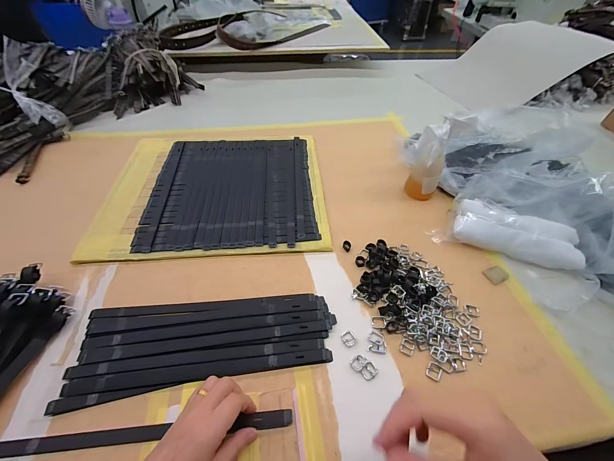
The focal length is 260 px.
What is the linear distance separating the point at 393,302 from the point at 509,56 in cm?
120.2

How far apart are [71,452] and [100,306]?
192 mm

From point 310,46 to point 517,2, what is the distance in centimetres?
153.2

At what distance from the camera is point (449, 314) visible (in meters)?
0.425

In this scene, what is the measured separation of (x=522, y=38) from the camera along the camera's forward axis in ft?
3.382

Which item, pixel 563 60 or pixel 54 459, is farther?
pixel 563 60

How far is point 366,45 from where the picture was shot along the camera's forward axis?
1.065 meters

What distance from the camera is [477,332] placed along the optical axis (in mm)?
406

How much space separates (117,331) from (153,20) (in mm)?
1457

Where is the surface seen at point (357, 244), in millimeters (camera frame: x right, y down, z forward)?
(100, 28, 519)

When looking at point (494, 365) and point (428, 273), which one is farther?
point (428, 273)

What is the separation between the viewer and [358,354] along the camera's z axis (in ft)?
1.253

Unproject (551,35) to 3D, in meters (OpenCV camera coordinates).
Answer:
(0.932, -0.741, 0.993)

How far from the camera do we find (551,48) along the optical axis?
968 millimetres

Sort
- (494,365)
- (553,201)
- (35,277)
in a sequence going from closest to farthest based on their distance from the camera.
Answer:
(494,365)
(35,277)
(553,201)

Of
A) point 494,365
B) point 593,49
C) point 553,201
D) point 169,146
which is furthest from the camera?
point 593,49

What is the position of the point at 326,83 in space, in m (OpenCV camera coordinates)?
(0.079, -0.601, 1.071)

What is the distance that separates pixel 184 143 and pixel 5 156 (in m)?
0.423

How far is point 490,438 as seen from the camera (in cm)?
17.6

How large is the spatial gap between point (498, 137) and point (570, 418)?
463 mm

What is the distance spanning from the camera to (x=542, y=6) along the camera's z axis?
5.032 ft

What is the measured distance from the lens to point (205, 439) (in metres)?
0.261
